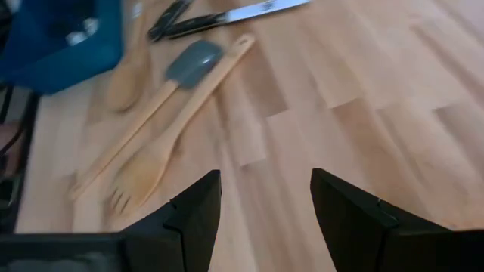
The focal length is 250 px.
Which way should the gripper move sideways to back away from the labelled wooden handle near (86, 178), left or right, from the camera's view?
right
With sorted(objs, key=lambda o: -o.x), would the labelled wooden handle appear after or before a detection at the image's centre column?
after
